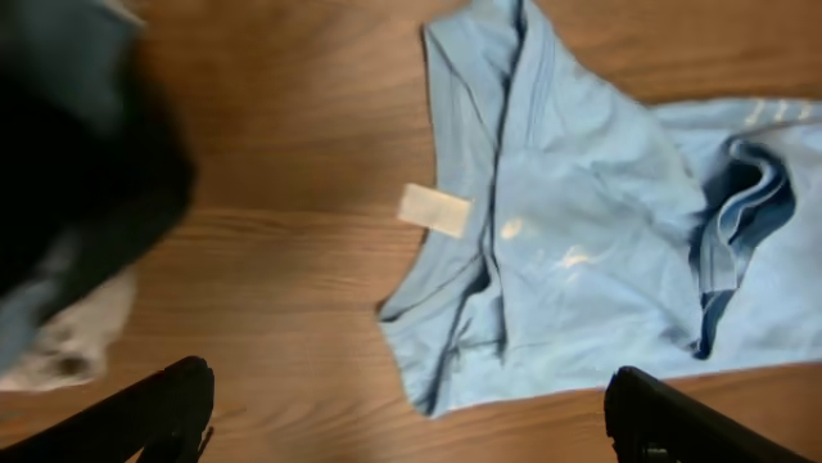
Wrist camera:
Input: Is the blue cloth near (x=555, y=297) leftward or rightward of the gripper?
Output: Right.
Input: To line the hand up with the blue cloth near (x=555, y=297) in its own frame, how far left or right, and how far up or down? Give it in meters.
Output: 0.114 m right; 0.119 m down.
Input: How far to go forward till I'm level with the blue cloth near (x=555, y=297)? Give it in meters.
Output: 0.203 m.
